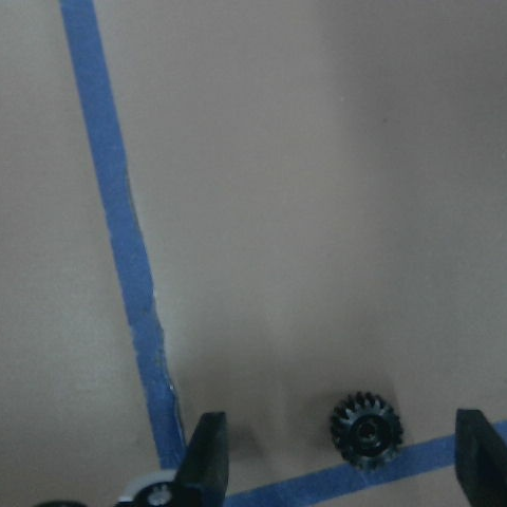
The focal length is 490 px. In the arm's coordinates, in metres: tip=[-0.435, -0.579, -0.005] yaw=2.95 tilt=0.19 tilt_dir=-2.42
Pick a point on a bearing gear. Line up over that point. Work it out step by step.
Bearing gear: pixel (365, 428)
Where the gripper would land: (339, 431)
Offset right in the picture ≈ 0.007 m
Offset up in the picture ≈ 0.001 m
Picture right, in the arm's axes = (cos(yaw), sin(yaw)) = (cos(2.95), sin(2.95)) = (-0.982, 0.190)
Picture up, in the arm's axes = (-sin(yaw), cos(yaw)) = (-0.190, -0.982)
Move = offset right × picture right + offset up × picture up = 0.007 × (-0.982, 0.190) + 0.001 × (-0.190, -0.982) = (-0.007, 0.000) m
Goal = tip + move = (-0.435, -0.579) + (-0.007, 0.000) = (-0.442, -0.579) m
Distance to move = √((-0.007)² + 0.000²) = 0.007 m
Lined up before moving (within 0.02 m)? 0.007 < 0.02, so yes
